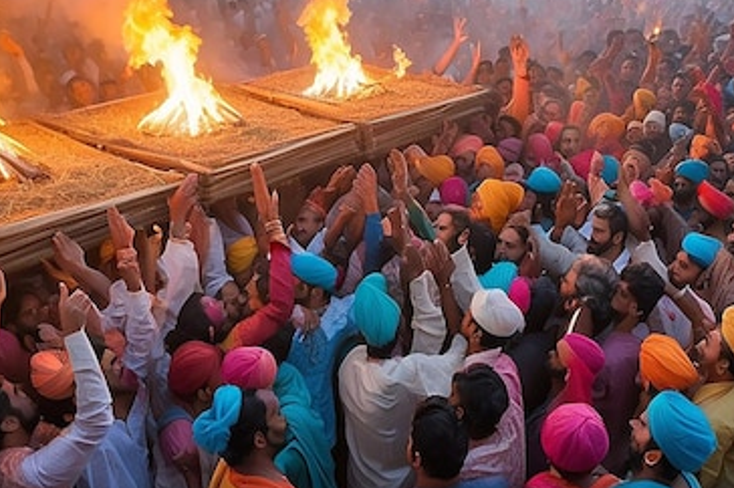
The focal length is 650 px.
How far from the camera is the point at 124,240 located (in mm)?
4139

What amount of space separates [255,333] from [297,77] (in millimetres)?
5610

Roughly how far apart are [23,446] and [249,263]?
233cm

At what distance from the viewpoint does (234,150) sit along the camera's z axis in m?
5.59

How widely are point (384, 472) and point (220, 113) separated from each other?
4135 millimetres

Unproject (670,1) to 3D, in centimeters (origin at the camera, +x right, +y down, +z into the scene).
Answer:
(1493, -1188, 3171)

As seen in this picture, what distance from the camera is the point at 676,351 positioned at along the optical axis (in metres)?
3.25

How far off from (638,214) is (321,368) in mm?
2687

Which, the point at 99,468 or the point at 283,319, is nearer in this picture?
the point at 99,468

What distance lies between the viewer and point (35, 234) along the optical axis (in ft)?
13.3

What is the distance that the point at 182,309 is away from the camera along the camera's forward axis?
13.2ft

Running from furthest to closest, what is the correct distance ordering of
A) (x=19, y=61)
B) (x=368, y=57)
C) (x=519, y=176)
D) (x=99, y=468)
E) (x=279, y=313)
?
(x=368, y=57), (x=19, y=61), (x=519, y=176), (x=279, y=313), (x=99, y=468)

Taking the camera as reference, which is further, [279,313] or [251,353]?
[279,313]

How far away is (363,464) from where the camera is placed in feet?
12.3

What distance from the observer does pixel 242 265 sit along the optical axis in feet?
16.5

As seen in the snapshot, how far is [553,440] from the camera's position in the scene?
260 centimetres

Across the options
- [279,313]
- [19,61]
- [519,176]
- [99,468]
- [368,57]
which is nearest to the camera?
[99,468]

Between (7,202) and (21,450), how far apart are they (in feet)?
6.85

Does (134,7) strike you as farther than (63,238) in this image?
Yes

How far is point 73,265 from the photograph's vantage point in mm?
4058

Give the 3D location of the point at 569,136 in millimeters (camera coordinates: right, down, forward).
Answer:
(2457, -1294, 7783)

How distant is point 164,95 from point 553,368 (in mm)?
5355

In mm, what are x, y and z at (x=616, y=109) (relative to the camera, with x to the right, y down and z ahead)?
(3832, -2047, 9871)
